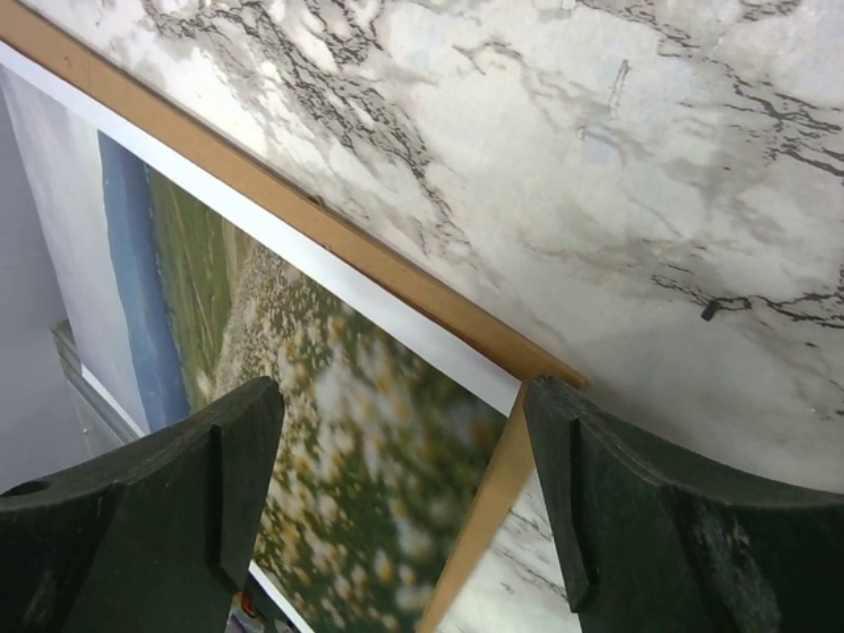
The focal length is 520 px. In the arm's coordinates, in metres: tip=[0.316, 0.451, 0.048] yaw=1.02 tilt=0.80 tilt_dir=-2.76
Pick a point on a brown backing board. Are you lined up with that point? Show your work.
Brown backing board: at (24, 29)
Where the gripper would land if lowered straight down: (458, 353)
Gap right in the image: about -0.284 m
Gap up in the image: about 0.109 m
Image right, in the arm's axes = (cos(yaw), sin(yaw)) = (cos(1.02), sin(1.02)) = (0.523, 0.852)
Image up, in the arm's axes = (-sin(yaw), cos(yaw)) = (-0.852, 0.523)
Move = gap right * image right + gap up * image up = -0.284 * (0.523, 0.852) + 0.109 * (-0.852, 0.523) = (-0.241, -0.185) m
Target = tip + move = (0.316, 0.451) + (-0.241, -0.185) = (0.075, 0.266) m
Length of the move = sqrt((-0.241)^2 + (-0.185)^2) = 0.304 m
Lined up (within 0.02 m)? 0.304 >= 0.02, so no
